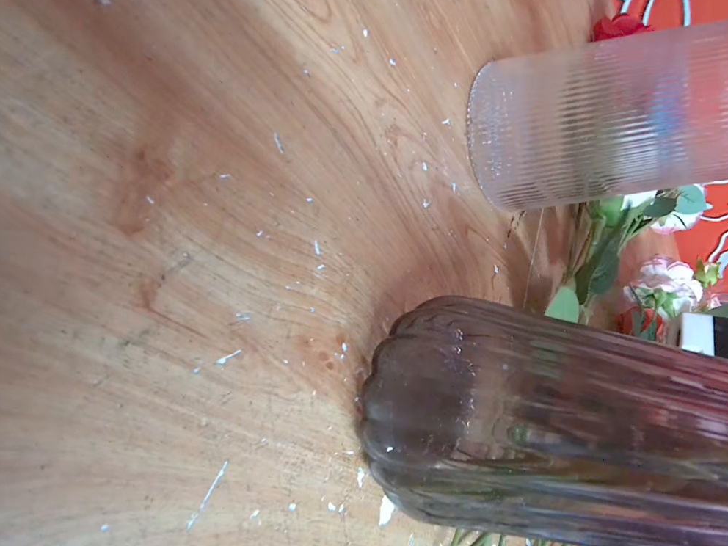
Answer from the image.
### Quick one: depth of the point at x=197, y=372? Measure in metres.
0.177

### Quick one: depth of the point at x=147, y=184? Measure in metres.
0.168

### Quick one: depth of the point at x=628, y=387? Measure in metres.
0.161

### Quick one: depth of the point at x=703, y=83? Measure in metres.
0.208

### Quick one: depth of the point at x=210, y=536? Measure in metres.
0.179

### Quick one: depth of the point at x=318, y=334? Measure in metres.
0.212

